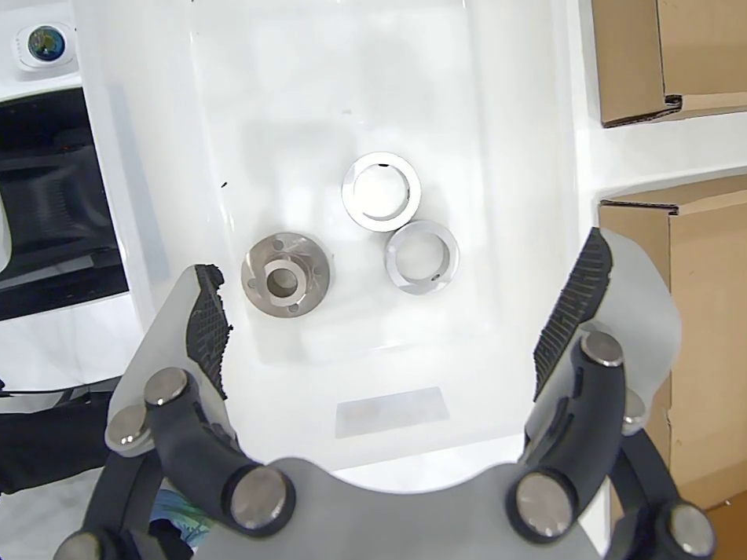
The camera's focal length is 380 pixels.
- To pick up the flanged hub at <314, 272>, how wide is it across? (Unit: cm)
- 6 centimetres
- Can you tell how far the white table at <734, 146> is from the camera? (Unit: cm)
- 28 centimetres
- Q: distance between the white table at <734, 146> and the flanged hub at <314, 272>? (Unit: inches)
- 13 inches
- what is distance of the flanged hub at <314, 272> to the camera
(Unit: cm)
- 24 centimetres
